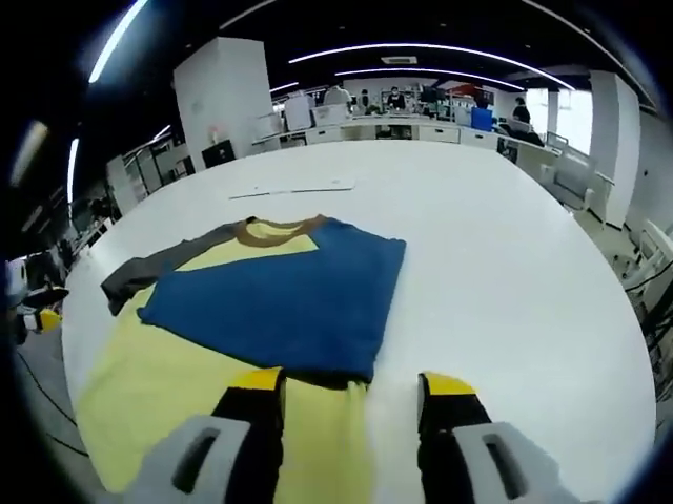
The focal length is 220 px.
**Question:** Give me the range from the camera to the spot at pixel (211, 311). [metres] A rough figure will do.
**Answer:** 0.19 metres

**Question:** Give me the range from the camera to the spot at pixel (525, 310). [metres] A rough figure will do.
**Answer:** 0.15 metres

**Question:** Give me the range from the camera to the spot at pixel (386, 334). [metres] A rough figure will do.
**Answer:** 0.16 metres

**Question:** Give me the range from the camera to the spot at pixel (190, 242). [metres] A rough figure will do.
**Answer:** 0.31 metres

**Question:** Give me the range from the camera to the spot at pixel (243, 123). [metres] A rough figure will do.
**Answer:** 2.14 metres

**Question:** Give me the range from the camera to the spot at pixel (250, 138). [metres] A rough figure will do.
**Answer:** 2.31 metres

